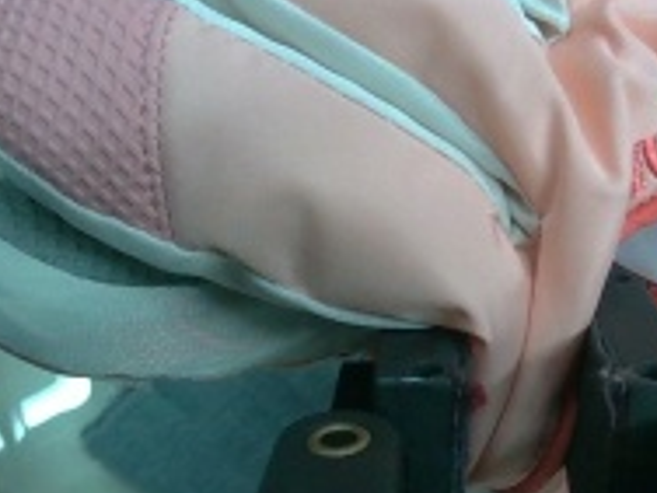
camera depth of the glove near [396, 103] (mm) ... 76
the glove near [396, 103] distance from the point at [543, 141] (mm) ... 15
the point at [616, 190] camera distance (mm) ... 76
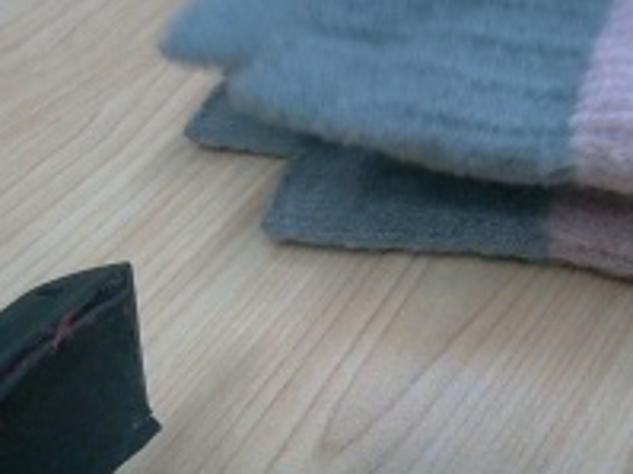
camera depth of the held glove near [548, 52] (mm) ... 132
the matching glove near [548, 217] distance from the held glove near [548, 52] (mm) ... 33
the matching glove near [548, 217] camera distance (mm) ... 140
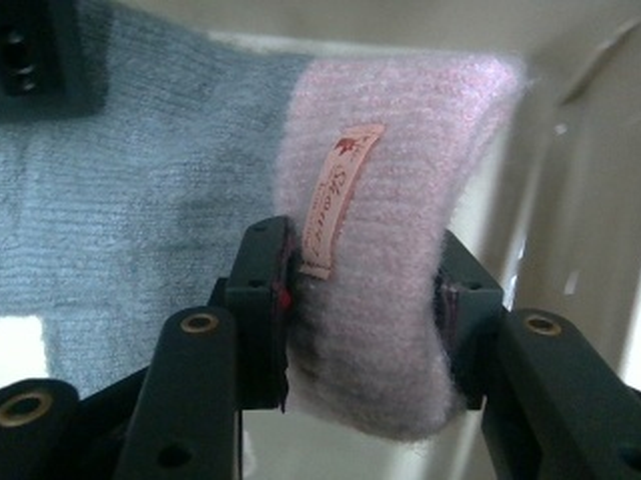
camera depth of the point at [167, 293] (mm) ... 113
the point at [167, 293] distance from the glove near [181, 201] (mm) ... 25
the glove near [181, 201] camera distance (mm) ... 116
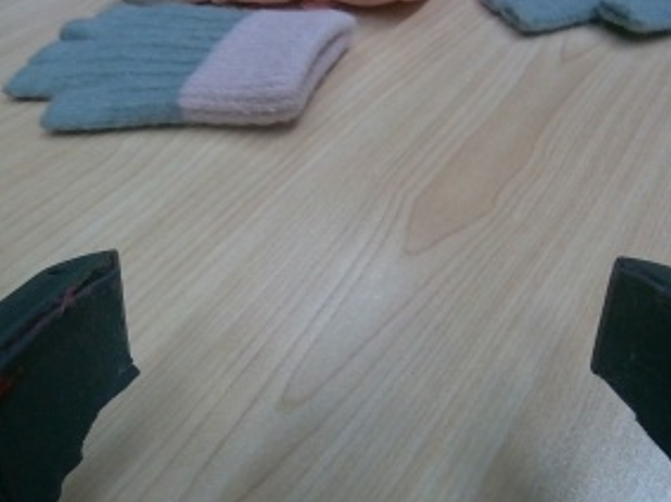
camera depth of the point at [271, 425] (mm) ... 124
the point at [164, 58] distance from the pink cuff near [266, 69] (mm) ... 59
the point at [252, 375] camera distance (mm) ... 134
